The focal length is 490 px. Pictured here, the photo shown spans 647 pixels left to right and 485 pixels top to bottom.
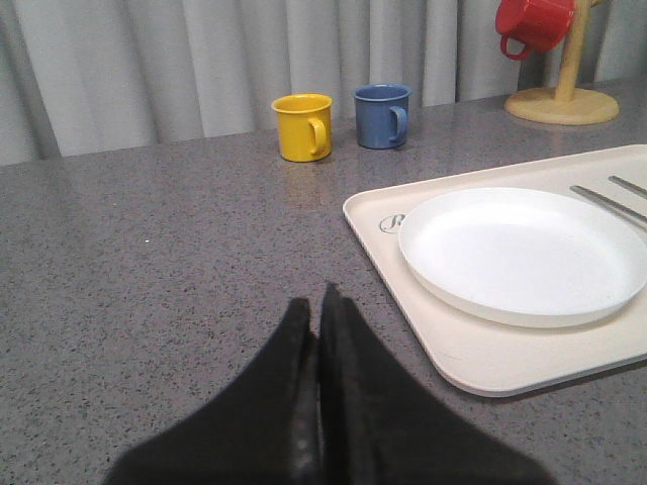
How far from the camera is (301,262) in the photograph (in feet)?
1.412

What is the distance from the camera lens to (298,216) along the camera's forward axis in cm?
50.4

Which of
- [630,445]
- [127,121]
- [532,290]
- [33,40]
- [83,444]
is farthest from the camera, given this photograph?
[127,121]

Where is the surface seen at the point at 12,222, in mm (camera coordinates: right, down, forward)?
(-335, 3, 537)

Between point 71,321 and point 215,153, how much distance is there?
0.352m

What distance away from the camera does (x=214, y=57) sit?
0.692 meters

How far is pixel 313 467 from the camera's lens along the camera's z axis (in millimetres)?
67

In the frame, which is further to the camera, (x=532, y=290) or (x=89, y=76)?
(x=89, y=76)

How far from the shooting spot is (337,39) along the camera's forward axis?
0.733 m

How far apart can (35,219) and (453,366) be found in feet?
1.519

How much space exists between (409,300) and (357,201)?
15.9cm

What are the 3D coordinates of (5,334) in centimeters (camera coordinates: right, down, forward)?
(-23.9, 8.6, 37.4)

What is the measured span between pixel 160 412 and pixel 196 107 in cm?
52.2

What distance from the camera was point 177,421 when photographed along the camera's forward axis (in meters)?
0.285

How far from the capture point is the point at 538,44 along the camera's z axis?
66.5 cm

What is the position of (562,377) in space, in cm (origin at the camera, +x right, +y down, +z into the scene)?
(14.0, 9.2, 29.3)

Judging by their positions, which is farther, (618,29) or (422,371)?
(618,29)

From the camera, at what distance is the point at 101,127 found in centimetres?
70.1

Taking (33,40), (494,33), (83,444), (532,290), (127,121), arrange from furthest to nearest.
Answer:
(494,33)
(127,121)
(33,40)
(532,290)
(83,444)

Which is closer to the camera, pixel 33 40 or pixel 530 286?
pixel 530 286

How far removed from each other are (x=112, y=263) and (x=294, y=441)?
0.430m

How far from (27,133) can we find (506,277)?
2.131 feet

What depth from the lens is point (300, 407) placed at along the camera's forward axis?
0.076 metres
